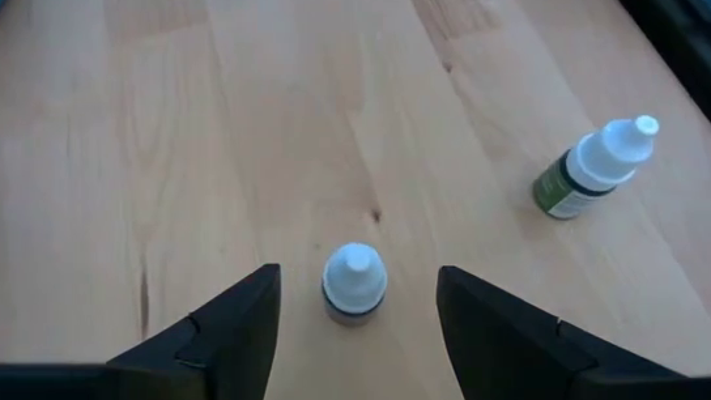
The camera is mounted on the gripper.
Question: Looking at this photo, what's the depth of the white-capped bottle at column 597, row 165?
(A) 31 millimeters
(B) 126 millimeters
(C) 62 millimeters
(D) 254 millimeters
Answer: B

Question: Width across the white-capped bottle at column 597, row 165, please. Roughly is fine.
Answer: 17 millimeters

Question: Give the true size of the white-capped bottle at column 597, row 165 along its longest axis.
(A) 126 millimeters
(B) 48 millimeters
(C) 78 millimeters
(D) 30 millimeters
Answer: B

